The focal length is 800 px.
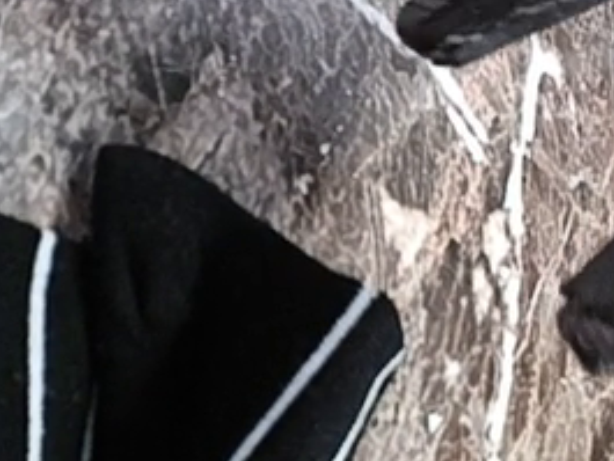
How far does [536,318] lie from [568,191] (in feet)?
0.14

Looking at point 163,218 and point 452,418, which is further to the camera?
point 452,418

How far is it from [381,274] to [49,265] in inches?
2.61

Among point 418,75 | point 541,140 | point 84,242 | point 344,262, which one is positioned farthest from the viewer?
point 541,140

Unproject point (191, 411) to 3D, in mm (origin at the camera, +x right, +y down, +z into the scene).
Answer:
(-13, 21, 90)

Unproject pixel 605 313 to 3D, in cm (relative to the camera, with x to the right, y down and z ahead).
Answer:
(3.5, 0.9, 8.8)

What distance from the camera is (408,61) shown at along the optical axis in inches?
6.17

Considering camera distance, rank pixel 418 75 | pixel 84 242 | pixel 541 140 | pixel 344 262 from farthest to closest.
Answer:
1. pixel 541 140
2. pixel 418 75
3. pixel 344 262
4. pixel 84 242

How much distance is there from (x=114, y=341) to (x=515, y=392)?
0.11 metres

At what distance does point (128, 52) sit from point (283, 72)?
31 mm

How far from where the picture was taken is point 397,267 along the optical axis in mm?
144

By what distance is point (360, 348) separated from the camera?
0.09 m

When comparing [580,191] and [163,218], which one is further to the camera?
[580,191]

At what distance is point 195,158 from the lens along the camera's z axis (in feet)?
0.37

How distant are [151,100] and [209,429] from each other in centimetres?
4.7

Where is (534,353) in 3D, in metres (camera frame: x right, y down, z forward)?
(0.053, 0.027, 0.180)

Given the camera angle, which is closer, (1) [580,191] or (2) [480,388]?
(2) [480,388]

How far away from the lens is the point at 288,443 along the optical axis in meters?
0.09

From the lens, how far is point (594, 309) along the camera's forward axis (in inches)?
3.54

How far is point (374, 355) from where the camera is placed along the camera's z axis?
0.09 meters

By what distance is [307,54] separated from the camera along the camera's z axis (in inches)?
5.25

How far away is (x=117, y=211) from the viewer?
0.10m
